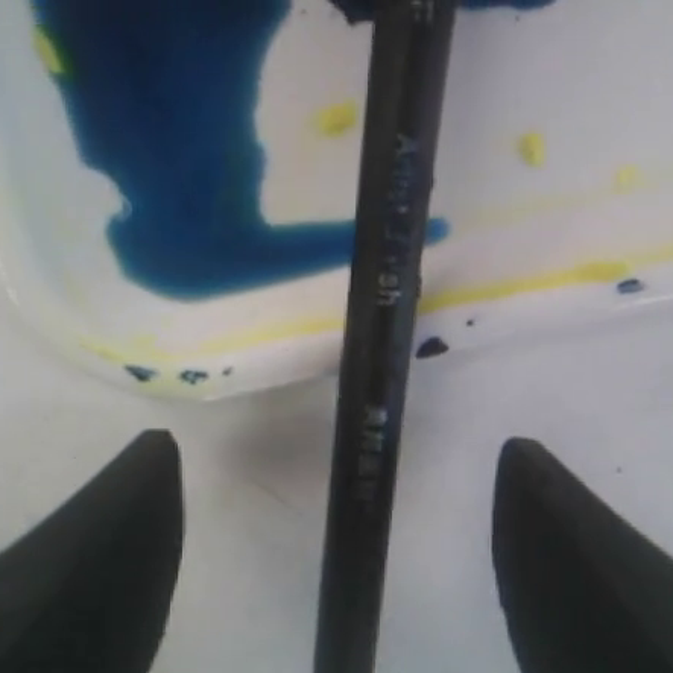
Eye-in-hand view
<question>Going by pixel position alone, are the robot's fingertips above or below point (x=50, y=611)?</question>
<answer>Above.</answer>
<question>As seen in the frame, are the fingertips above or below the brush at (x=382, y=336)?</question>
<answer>Below.</answer>
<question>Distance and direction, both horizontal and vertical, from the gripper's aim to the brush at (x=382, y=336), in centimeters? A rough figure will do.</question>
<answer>Right by 1 cm, then up by 4 cm.</answer>
